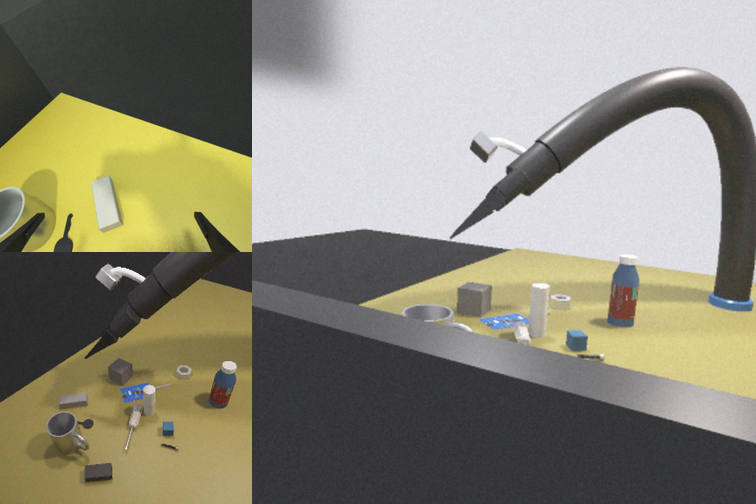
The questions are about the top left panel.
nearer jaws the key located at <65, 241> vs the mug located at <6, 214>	The key
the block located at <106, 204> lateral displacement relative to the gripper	28 mm to the left
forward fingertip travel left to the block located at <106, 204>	130 mm
